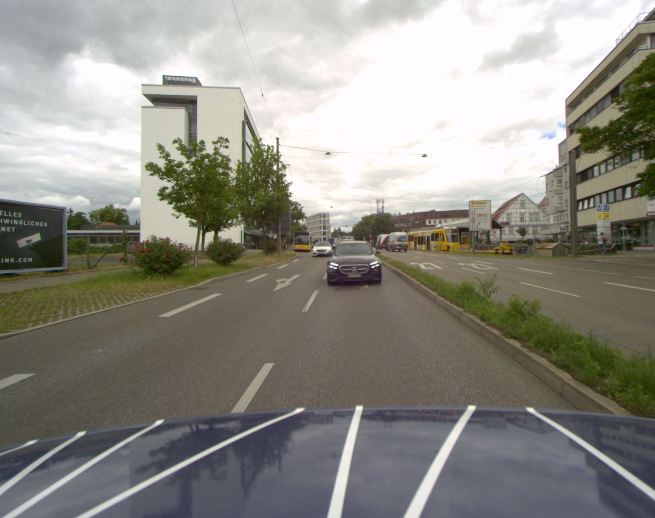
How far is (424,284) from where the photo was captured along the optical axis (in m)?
9.72

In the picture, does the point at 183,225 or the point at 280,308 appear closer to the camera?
the point at 280,308

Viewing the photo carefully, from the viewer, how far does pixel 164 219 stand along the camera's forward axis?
49401 mm

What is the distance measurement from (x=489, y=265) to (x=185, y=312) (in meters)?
17.0

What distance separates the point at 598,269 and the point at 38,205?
2653 cm

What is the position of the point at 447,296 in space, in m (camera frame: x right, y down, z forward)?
(2.82, 0.86, 7.57)

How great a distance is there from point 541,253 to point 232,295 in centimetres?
2524

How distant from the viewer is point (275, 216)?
101 feet

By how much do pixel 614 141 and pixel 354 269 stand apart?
18012 millimetres

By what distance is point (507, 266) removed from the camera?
18.6m

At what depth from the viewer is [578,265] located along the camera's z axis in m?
18.2

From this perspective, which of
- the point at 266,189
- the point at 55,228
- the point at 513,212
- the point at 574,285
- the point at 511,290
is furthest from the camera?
the point at 513,212

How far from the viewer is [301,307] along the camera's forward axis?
340 inches

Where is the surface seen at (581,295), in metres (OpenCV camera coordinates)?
(7.32, 1.05, 8.96)

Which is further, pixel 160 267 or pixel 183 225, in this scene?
pixel 183 225

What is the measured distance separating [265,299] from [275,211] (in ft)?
67.6

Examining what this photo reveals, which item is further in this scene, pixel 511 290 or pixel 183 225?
pixel 183 225

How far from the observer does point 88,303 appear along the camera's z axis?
393 inches

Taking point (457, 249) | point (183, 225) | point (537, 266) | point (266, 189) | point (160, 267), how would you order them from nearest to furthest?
point (160, 267)
point (537, 266)
point (266, 189)
point (457, 249)
point (183, 225)

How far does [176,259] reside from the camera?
13.9 meters

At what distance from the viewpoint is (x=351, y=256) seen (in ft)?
44.7

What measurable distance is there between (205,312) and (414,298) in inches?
210

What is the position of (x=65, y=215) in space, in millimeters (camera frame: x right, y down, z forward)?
(-11708, -2045, 16245)
